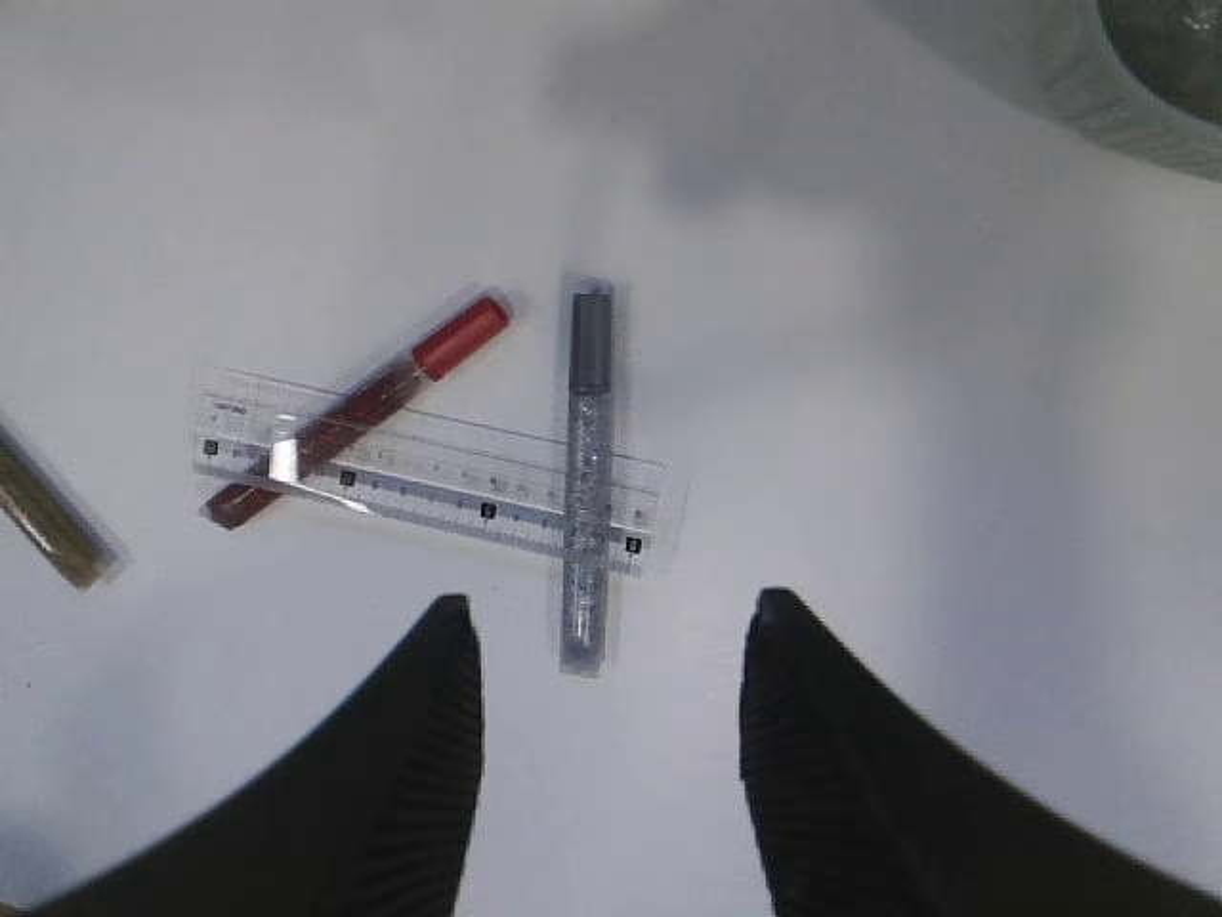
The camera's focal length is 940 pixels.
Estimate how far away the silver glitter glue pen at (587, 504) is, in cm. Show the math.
Real size ~ 13.0 cm
Opposite edges: (582, 675), (595, 289)
Size in pixels = sqrt((595 - 582)**2 + (675 - 289)**2) = 386 px
Distance = focal length * real size / size in pixels = 940 * 13.0 / 386 = 31.7 cm
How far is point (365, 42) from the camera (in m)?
0.315
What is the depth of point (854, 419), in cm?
30.3
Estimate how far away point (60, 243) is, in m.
0.343
